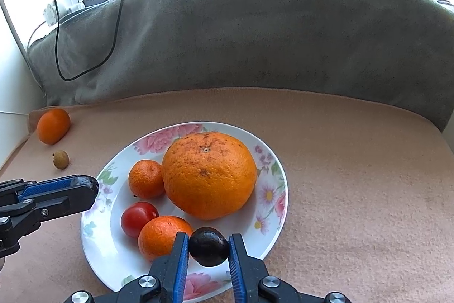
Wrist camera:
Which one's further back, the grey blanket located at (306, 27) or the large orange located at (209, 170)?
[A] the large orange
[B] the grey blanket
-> B
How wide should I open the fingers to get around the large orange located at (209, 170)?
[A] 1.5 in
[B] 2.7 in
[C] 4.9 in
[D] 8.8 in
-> B
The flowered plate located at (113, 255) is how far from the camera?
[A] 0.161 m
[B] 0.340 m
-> A
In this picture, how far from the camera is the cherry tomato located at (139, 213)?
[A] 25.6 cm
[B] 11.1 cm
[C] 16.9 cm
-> C
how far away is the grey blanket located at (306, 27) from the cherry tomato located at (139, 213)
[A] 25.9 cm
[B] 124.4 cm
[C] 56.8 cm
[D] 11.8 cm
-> A
